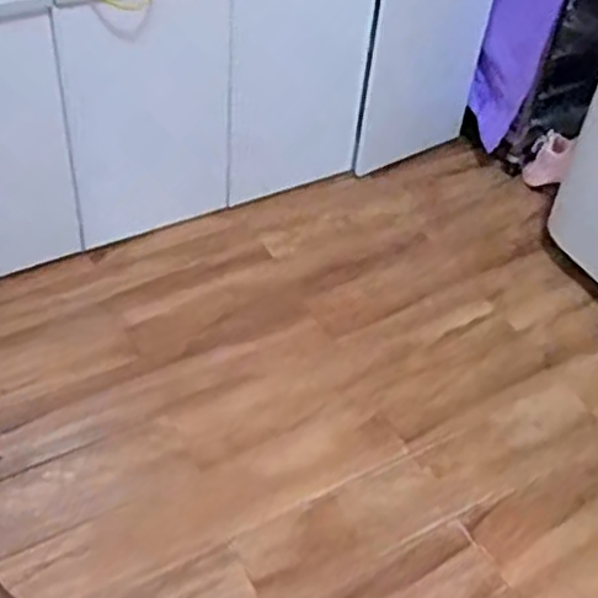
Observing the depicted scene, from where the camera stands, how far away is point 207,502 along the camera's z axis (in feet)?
5.04

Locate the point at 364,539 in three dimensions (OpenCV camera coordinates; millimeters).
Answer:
(117, 425, 1500)

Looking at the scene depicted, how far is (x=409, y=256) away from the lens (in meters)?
2.00

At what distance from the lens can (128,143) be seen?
1771mm

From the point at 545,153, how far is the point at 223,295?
3.101 feet

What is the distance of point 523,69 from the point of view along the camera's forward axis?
2022 mm

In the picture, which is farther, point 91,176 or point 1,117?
point 91,176

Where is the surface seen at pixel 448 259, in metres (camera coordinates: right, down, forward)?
(0.376, -0.105, 2.021)

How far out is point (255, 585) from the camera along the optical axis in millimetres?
1433

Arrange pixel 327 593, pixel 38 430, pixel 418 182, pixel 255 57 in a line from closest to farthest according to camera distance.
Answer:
1. pixel 327 593
2. pixel 38 430
3. pixel 255 57
4. pixel 418 182

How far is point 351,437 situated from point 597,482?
0.49 m

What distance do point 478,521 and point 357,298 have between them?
0.57m

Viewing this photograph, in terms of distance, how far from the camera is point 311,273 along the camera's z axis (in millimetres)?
1943

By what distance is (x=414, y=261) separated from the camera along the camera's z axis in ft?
6.54

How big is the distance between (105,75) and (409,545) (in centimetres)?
109.1

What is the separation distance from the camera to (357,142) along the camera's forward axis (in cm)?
212.2

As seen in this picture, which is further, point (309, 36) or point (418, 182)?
point (418, 182)

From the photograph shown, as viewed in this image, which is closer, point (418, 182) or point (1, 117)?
point (1, 117)

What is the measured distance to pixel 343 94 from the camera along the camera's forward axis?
1.97m

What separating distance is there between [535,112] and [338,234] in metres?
0.61

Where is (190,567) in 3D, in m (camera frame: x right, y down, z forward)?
(-0.191, 0.461, 1.449)

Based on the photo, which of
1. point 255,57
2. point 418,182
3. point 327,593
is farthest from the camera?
point 418,182

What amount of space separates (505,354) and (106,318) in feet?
2.93
